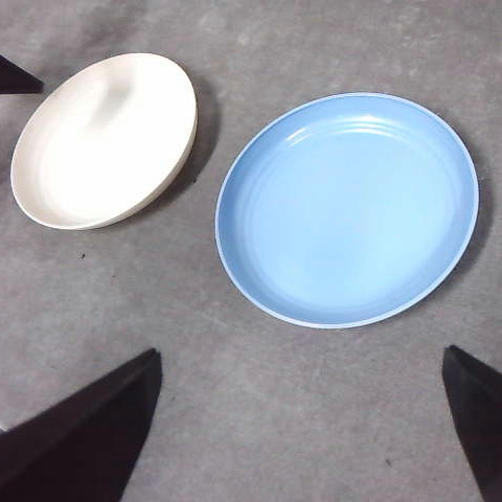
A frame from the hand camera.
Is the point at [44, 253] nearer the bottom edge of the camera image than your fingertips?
No
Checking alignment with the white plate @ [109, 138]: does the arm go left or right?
Left
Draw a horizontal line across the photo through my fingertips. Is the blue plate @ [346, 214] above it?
Yes
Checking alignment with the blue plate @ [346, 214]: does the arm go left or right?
Right
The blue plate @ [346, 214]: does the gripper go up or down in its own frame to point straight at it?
Down
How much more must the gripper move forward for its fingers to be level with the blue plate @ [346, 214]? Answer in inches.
9.9 inches
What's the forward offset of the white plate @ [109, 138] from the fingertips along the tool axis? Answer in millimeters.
383 millimeters
